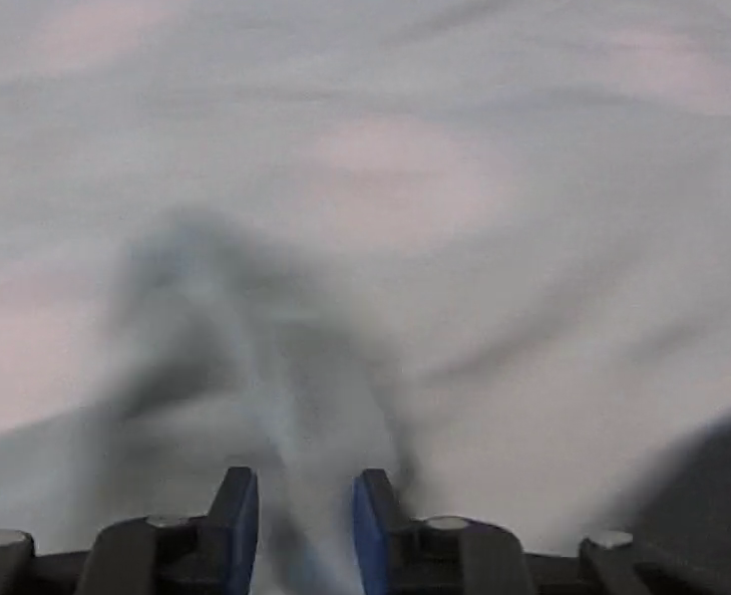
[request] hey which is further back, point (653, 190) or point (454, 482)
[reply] Looks like point (653, 190).
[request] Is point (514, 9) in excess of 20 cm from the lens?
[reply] yep
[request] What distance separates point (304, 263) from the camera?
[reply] That's 22.9 cm.
